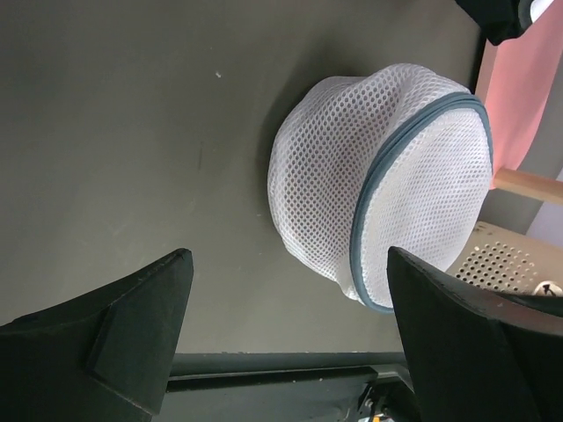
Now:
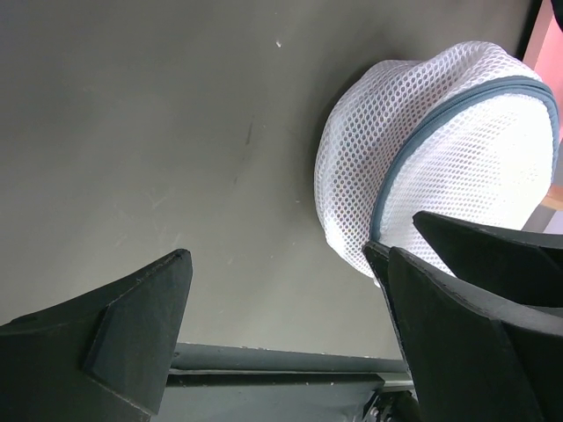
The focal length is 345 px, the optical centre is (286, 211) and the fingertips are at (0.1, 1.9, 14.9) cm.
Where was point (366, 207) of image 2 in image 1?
[319, 218]
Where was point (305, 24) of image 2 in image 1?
[244, 52]
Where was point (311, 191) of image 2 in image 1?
[267, 205]
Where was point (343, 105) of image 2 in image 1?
[287, 124]
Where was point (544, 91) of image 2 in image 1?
[475, 101]
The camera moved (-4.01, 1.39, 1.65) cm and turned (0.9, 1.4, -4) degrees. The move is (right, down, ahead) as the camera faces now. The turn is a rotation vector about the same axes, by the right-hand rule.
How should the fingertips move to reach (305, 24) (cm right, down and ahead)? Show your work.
Match in image 1: (244, 52)
Lens distortion: small
Without the rotation = (244, 52) rotated by (-0.9, -1.4, 4) degrees = (247, 55)
Parallax in x = 247 − 305 = -58 px
Pixels from centre = 247 − 286 = -39 px
Depth = (focal length × move right − pixels from centre × move ahead) ÷ parallax = (345 × (-4.01) − (-39) × 1.65) ÷ (-58) = (-1383.45 − (-64.35)) ÷ (-58) = -1319.1 ÷ (-58) = 22.7 cm
Right of the camera = (x − centre x) × depth ÷ focal length = (305 − 286) × 22.7 ÷ 345 = 1.3 cm
Down from the camera = (y − centre y) × depth ÷ focal length = (24 − 211) × 22.7 ÷ 345 = -12.3 cm
From the fingertips = (right, down, depth) − fingertips = (1.3, -12.3, 22.7) − (0.1, 1.9, 14.9) = (1.2, -14.2, 7.8) cm
Is that point where the fingertips would close? no
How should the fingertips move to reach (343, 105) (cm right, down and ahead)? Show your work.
Match in image 1: (287, 124)
Lens distortion: small
Without the rotation = (287, 124) rotated by (-0.9, -1.4, 4) degrees = (284, 130)
Parallax in x = 284 − 343 = -59 px
Pixels from centre = 284 − 286 = -2 px
Depth = (focal length × move right − pixels from centre × move ahead) ÷ parallax = (345 × (-4.01) − (-2) × 1.65) ÷ (-59) = (-1383.45 − (-3.3)) ÷ (-59) = -1380.15 ÷ (-59) = 23.4 cm
Right of the camera = (x − centre x) × depth ÷ focal length = (343 − 286) × 23.4 ÷ 345 = 3.9 cm
Down from the camera = (y − centre y) × depth ÷ focal length = (105 − 211) × 23.4 ÷ 345 = -7.2 cm
From the fingertips = (right, down, depth) − fingertips = (3.9, -7.2, 23.4) − (0.1, 1.9, 14.9) = (3.8, -9.1, 8.5) cm
Is that point where the fingertips would close? no
